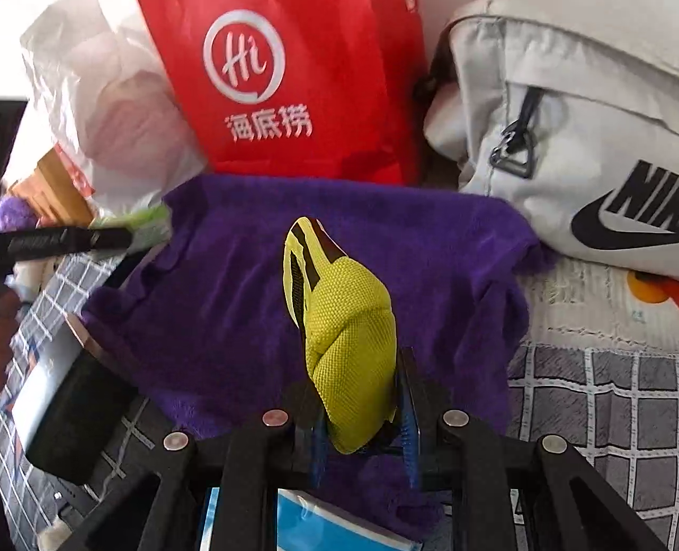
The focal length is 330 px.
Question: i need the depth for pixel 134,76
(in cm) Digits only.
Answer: 28.8

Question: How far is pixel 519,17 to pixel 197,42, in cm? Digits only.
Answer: 24.9

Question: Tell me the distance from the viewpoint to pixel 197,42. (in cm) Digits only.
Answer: 20.9

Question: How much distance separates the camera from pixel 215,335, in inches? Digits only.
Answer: 9.1

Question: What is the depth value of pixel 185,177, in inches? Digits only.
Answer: 13.8

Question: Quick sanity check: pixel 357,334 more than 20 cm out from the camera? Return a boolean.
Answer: false

